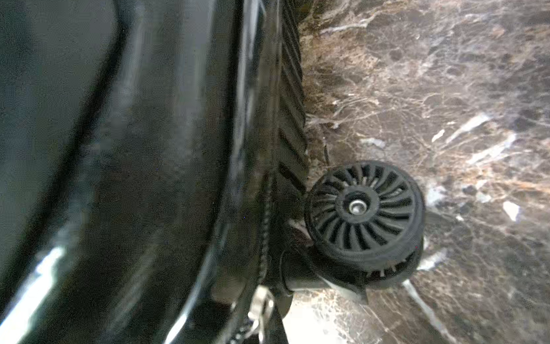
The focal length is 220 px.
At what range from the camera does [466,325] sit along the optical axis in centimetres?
11.2

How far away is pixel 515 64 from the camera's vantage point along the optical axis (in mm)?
144

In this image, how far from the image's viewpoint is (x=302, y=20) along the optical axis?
242 millimetres

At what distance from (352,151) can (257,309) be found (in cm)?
12.4

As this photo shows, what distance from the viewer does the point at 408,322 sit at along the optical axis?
4.75 inches

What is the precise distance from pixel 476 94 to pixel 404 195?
0.315 feet

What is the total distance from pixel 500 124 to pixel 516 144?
0.01 metres

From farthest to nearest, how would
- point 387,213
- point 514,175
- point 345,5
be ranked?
point 345,5 > point 514,175 > point 387,213

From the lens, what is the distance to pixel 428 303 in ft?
0.40

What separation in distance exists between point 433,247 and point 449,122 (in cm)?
7.2

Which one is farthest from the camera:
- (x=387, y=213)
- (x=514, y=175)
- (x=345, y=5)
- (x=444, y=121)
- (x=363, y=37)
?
(x=345, y=5)

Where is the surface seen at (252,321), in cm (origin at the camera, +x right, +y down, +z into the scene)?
(-0.8, 4.8, 7.4)

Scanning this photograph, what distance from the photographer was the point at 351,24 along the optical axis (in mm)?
211

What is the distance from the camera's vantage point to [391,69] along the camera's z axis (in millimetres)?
177

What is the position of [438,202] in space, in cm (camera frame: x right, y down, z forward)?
(9.2, 1.7, 13.5)

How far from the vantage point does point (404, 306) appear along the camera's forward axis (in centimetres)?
12.4

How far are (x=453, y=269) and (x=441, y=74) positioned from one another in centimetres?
11.5

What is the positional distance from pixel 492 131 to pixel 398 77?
0.06 m

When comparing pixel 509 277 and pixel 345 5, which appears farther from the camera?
pixel 345 5

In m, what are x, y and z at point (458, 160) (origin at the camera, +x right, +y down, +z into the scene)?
(0.105, -0.006, 0.139)

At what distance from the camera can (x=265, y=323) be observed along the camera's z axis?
0.08 m

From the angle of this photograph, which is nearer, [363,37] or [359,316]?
[359,316]

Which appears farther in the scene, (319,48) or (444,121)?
(319,48)
